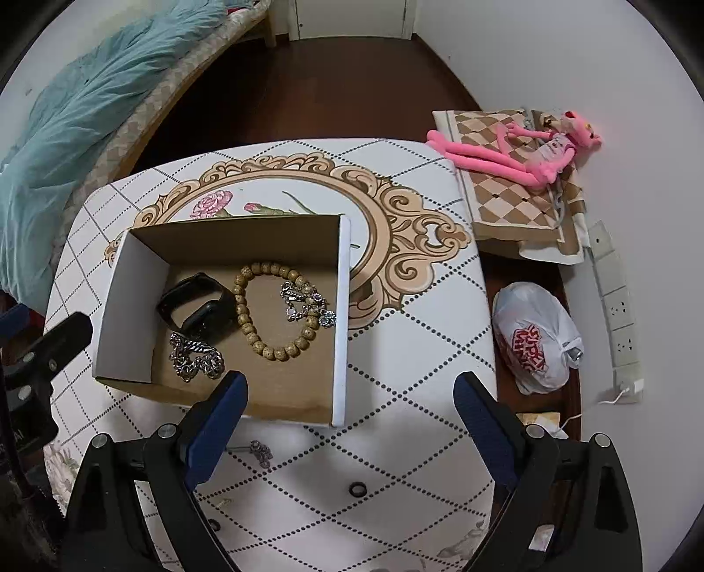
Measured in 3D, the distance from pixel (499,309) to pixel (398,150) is 50 cm.
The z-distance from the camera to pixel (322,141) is 27 cm.
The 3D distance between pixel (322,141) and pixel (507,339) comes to 54 cm.
